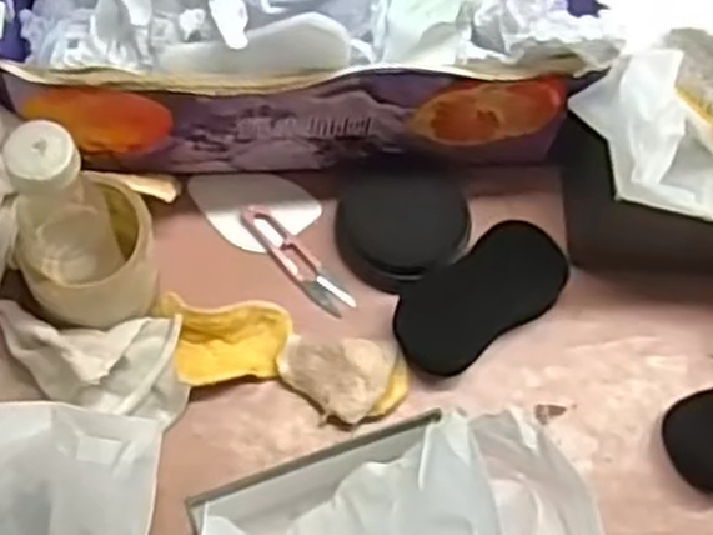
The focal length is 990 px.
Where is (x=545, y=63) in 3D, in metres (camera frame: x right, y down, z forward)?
(0.116, -0.129, 0.632)

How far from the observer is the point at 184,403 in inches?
25.29

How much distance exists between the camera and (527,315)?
0.708m

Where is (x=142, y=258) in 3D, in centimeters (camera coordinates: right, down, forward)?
(-13.7, -0.6, 62.0)

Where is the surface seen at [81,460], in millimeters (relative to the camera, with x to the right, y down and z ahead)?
(-154, 107, 543)

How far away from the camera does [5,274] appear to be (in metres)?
0.639

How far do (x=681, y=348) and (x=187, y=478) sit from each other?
1.143ft

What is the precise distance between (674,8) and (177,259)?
1.408 feet

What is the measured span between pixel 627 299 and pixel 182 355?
31.6 cm

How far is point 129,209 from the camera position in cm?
64.6

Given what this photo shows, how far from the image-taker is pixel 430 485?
530 millimetres

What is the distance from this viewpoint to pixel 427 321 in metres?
0.692

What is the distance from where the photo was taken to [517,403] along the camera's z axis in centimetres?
68.3

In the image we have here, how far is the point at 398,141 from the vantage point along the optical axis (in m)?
0.705

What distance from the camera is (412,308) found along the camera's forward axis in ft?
2.266

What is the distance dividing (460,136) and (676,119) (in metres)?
0.139
